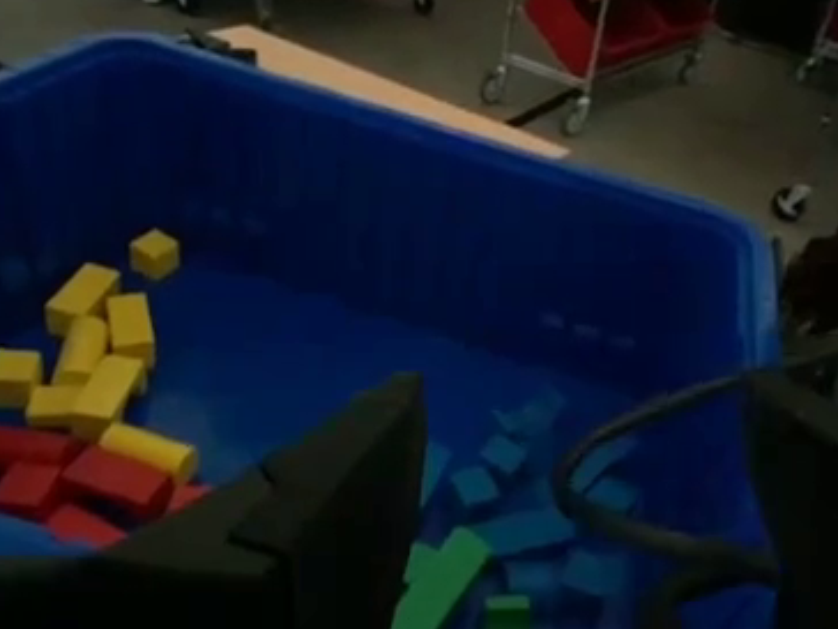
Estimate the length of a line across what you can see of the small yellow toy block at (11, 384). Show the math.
Real size ≈ 4.2 cm
Endpoints: (11, 349), (11, 406)
Size in the image = 406 − 349 = 57 px
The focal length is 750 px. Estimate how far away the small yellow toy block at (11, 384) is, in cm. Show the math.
Distance from the camera = focal length × real size ÷ size in the image = 750 × 4.2 ÷ 57 = 55.3 cm
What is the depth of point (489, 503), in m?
0.537
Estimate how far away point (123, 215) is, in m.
0.666
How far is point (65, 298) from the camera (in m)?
0.595
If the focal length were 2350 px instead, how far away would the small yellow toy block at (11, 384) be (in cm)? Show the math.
Distance from the camera = focal length × real size ÷ size in the image = 2350 × 4.2 ÷ 57 = 173.2 cm
